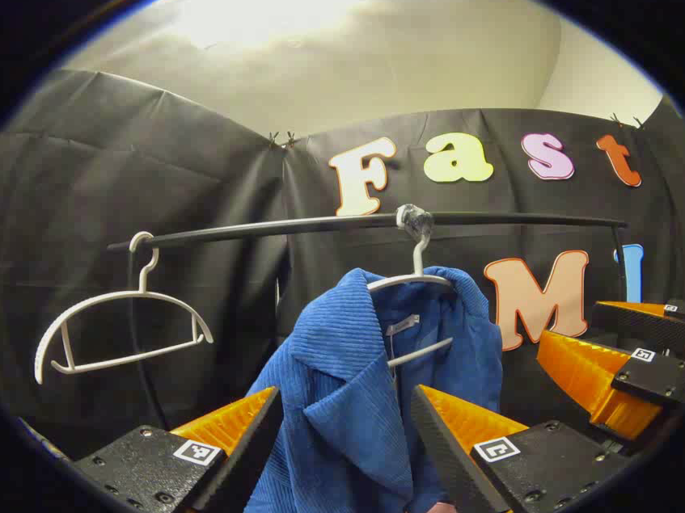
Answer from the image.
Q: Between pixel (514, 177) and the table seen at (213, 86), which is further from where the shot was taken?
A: not found
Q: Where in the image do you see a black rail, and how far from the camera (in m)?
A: (281, 228), 0.276 m
